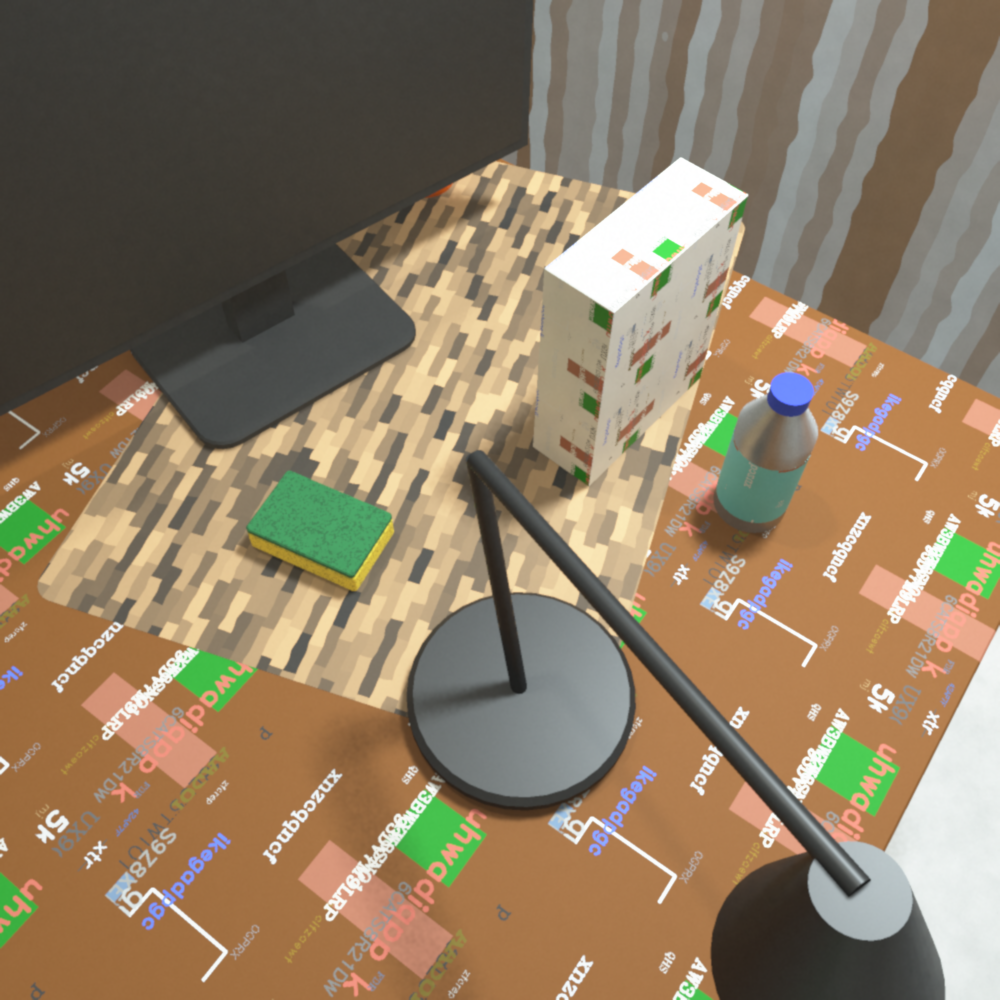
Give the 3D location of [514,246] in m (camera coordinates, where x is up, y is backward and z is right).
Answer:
(0.247, -1.033, 0.014)

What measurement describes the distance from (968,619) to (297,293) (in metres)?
0.638

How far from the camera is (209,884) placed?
2.291ft

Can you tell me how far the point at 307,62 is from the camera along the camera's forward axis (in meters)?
0.776

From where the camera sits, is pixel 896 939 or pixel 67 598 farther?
pixel 67 598

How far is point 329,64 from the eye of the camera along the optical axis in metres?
0.790

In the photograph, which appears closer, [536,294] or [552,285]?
[552,285]

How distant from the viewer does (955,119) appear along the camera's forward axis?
1107 millimetres

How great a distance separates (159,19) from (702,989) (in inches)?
27.82

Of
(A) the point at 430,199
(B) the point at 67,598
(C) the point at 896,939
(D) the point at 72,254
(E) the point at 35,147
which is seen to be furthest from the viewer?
(A) the point at 430,199

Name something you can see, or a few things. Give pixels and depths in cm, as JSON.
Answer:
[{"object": "bottle", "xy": [767, 456], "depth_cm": 77.1}, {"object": "sponge", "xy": [321, 530], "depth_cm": 81.9}]

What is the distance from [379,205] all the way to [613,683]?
18.18 inches

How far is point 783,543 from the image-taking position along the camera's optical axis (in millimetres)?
849

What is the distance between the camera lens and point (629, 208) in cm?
76.1

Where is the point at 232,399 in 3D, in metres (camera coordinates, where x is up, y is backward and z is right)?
(0.086, -0.911, -0.230)

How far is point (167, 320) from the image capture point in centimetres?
85.8

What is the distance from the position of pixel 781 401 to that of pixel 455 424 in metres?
0.289

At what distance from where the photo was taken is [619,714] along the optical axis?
0.748 meters
